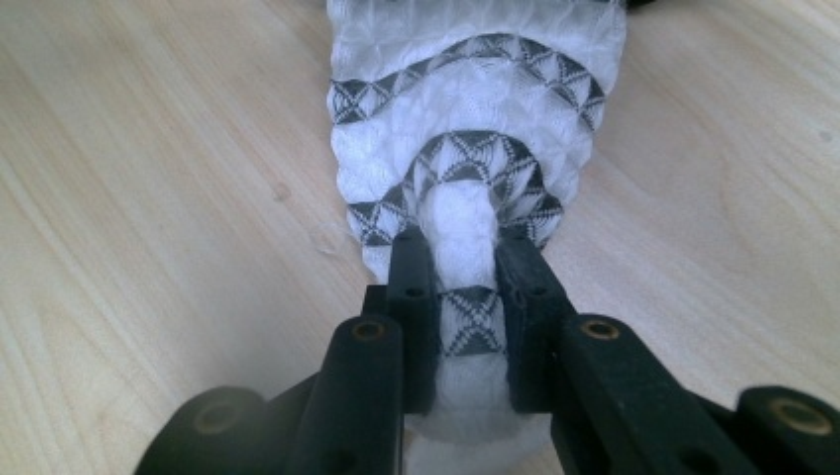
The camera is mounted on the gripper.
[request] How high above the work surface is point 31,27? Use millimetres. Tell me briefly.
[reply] Its height is 0 millimeters.
